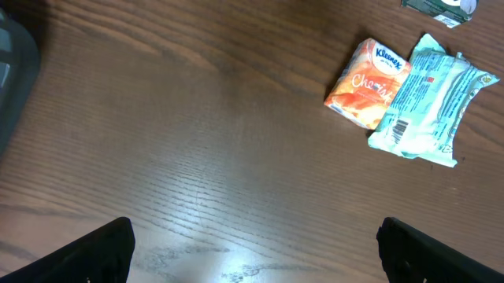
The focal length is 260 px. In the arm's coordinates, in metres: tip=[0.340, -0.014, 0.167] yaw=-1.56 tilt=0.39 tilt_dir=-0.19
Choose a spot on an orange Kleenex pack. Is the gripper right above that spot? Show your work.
Orange Kleenex pack: at (372, 79)
Spot straight below the gripper: (238, 162)
Error right in the image ≈ 0.125 m
Error up in the image ≈ 0.084 m
Image right, in the arm's axes = (cos(yaw), sin(yaw)) = (cos(-1.56), sin(-1.56)) = (0.011, -1.000)
Image up, in the arm's axes = (-sin(yaw), cos(yaw)) = (1.000, 0.011)
Move = error right × image right + error up × image up = 0.125 × (0.011, -1.000) + 0.084 × (1.000, 0.011) = (0.085, -0.124) m
Target = tip + move = (0.340, -0.014) + (0.085, -0.124) = (0.425, -0.138) m
Distance to move = √(0.085² + (-0.124)²) = 0.150 m
Lined up (within 0.02 m)? 0.150 ≥ 0.02, so no
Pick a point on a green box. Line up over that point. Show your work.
Green box: at (452, 12)
Spot straight below the gripper: (238, 162)
Error right in the image ≈ 0.208 m
Error up in the image ≈ 0.152 m
Image right, in the arm's axes = (cos(yaw), sin(yaw)) = (cos(-1.56), sin(-1.56)) = (0.011, -1.000)
Image up, in the arm's axes = (-sin(yaw), cos(yaw)) = (1.000, 0.011)
Move = error right × image right + error up × image up = 0.208 × (0.011, -1.000) + 0.152 × (1.000, 0.011) = (0.154, -0.206) m
Target = tip + move = (0.340, -0.014) + (0.154, -0.206) = (0.494, -0.220) m
Distance to move = √(0.154² + (-0.206)²) = 0.257 m
Lined up already (within 0.02 m)? 0.257 ≥ 0.02, so no
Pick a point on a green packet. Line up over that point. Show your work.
Green packet: at (413, 134)
Spot straight below the gripper: (238, 162)
Error right in the image ≈ 0.170 m
Error up in the image ≈ 0.031 m
Image right, in the arm's axes = (cos(yaw), sin(yaw)) = (cos(-1.56), sin(-1.56)) = (0.011, -1.000)
Image up, in the arm's axes = (-sin(yaw), cos(yaw)) = (1.000, 0.011)
Move = error right × image right + error up × image up = 0.170 × (0.011, -1.000) + 0.031 × (1.000, 0.011) = (0.033, -0.170) m
Target = tip + move = (0.340, -0.014) + (0.033, -0.170) = (0.373, -0.184) m
Distance to move = √(0.033² + (-0.170)²) = 0.173 m
Lined up already (within 0.02 m)? 0.173 ≥ 0.02, so no
